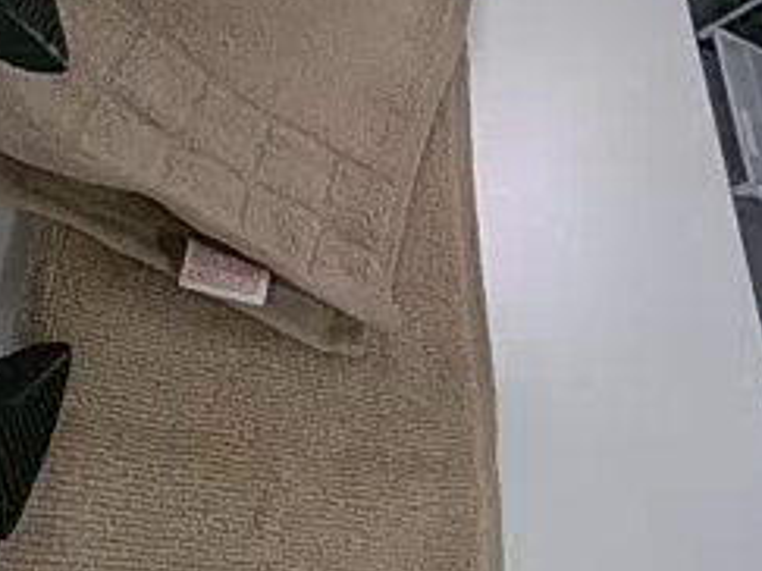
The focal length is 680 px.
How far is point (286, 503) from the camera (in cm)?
20.8
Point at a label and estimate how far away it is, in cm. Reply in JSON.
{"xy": [224, 271], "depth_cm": 22.0}
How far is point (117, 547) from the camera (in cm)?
18.4
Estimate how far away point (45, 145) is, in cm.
19.2
